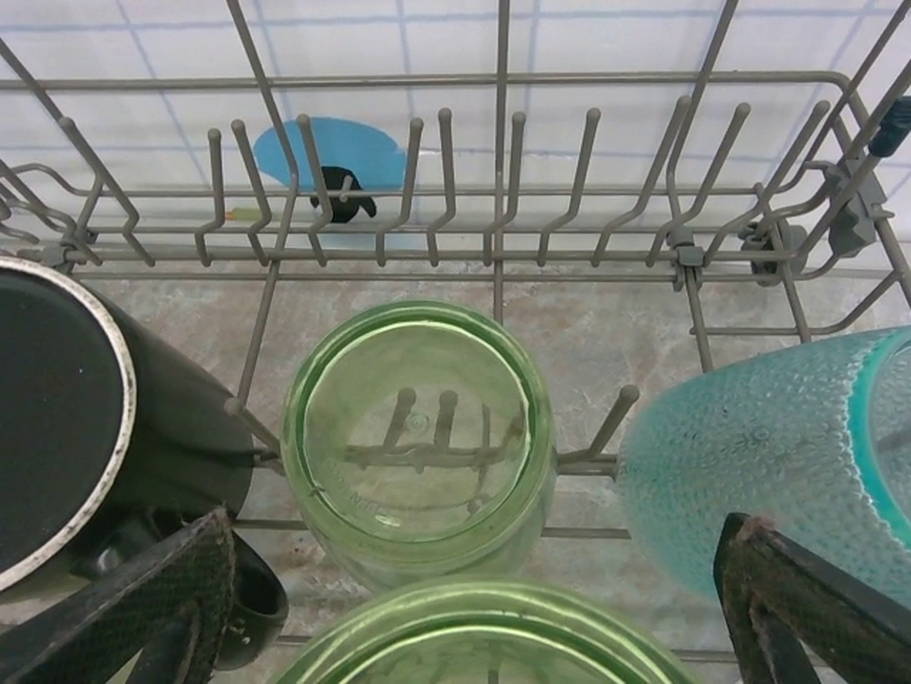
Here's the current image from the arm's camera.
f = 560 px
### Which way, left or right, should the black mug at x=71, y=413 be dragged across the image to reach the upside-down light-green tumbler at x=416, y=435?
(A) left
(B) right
B

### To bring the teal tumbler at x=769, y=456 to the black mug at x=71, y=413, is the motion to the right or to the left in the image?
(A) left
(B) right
A

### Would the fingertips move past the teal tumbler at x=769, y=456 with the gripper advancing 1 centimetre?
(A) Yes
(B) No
B

